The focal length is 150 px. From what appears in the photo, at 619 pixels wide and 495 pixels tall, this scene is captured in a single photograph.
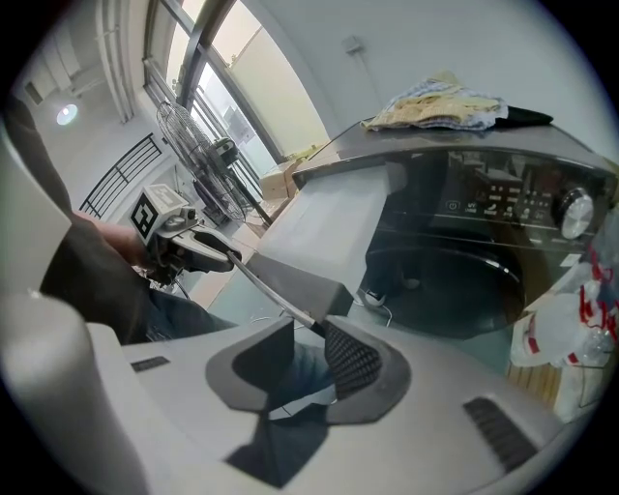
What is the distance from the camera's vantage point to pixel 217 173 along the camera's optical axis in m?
0.654

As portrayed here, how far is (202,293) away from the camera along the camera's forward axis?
2008 mm

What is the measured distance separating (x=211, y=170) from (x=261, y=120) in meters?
1.250

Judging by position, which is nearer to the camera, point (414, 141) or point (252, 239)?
point (414, 141)

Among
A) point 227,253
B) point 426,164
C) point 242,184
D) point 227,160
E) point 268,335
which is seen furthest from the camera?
point 242,184

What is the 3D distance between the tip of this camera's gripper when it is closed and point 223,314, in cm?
185.9

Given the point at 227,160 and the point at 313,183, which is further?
the point at 227,160

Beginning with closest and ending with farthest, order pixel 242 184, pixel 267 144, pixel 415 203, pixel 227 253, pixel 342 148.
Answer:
pixel 415 203
pixel 227 253
pixel 342 148
pixel 242 184
pixel 267 144

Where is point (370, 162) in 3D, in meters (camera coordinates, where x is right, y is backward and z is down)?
(0.088, -0.183, -0.119)

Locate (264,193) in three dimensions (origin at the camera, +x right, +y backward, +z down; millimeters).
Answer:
(-499, -1544, -588)

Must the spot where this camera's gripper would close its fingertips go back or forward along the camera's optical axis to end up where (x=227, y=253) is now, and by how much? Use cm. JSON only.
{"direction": "forward", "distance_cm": 12.0}

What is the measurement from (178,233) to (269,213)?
1128mm

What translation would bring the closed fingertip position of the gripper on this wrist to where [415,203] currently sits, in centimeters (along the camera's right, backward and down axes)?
(16.2, -7.5, -11.6)

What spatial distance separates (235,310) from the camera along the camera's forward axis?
4.709 ft

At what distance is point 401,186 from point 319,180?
14.9cm

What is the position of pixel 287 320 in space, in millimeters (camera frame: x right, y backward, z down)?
(-15, -95, 52)

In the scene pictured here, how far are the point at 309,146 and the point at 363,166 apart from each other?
1.479m

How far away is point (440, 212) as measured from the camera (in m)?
0.163

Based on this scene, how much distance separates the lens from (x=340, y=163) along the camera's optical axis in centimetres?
21.6

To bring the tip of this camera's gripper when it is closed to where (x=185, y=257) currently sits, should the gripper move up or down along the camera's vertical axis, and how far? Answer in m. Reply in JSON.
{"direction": "up", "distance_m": 0.035}

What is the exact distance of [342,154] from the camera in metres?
0.228

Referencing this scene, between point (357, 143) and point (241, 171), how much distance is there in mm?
2615

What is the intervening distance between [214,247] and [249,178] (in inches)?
99.98

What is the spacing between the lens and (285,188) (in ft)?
4.130

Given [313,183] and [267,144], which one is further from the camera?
[267,144]

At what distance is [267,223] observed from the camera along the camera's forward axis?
983 mm

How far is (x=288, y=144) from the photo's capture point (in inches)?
57.25
